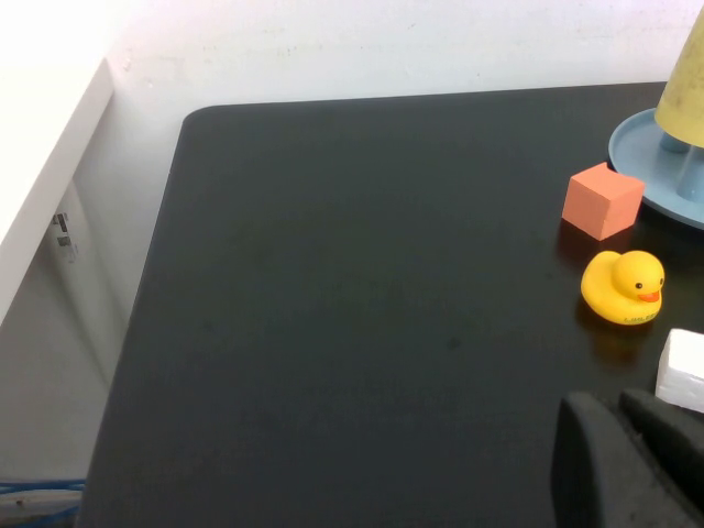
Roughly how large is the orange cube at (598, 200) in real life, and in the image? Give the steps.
Physical size ≈ 5.6 cm
Opposite edges: (568, 185), (634, 218)
Size in the image = √((634 − 568)² + (218 − 185)²) = 74 px
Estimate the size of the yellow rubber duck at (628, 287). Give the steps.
Physical size ≈ 4.9 cm
Opposite edges: (581, 287), (661, 287)
Size in the image = 661 − 581 = 80 px
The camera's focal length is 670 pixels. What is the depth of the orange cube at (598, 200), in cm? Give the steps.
Depth = focal length × physical size / size in the image = 670 × 5.6 / 74 = 50.7 cm
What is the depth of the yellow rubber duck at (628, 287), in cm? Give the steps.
Depth = focal length × physical size / size in the image = 670 × 4.9 / 80 = 41.0 cm
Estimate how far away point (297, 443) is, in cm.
36.2
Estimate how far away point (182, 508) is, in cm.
33.3
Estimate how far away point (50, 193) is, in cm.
50.4
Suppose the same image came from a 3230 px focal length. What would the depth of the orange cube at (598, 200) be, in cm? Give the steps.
Depth = focal length × physical size / size in the image = 3230 × 5.6 / 74 = 244.4 cm
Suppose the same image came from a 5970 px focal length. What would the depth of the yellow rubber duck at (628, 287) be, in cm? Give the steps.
Depth = focal length × physical size / size in the image = 5970 × 4.9 / 80 = 365.7 cm
